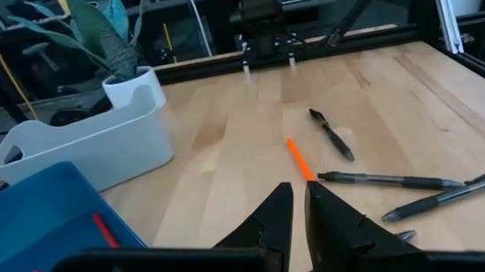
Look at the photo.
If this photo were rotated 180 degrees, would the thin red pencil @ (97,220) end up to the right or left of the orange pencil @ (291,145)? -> right
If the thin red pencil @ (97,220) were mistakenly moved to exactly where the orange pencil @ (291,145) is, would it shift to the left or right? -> right
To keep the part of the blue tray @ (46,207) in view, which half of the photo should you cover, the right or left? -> right
